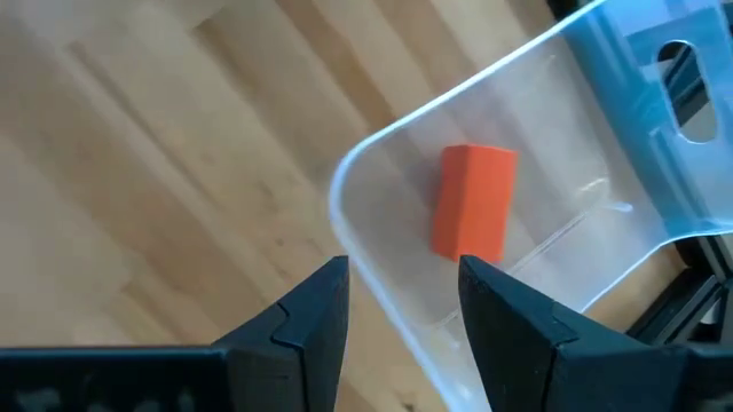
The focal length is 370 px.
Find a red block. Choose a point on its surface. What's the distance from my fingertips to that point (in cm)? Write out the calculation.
Where the fingertips would meet: pixel (408, 270), depth: about 10.9 cm
Red block: pixel (474, 200), depth: about 19.3 cm
Ahead = object depth - fingertip depth = 19.3 - 10.9 = 8.4 cm
Right of the fingertips: about 4.3 cm
Down from the fingertips: about -2.2 cm
Straight-line distance = sqrt(ahead^2 + right^2 + down^2) = sqrt(8.4^2 + 4.3^2 + (-2.2)^2) = 9.7 cm
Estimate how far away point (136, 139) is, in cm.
17.8
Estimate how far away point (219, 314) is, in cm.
19.7
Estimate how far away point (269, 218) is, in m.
0.200
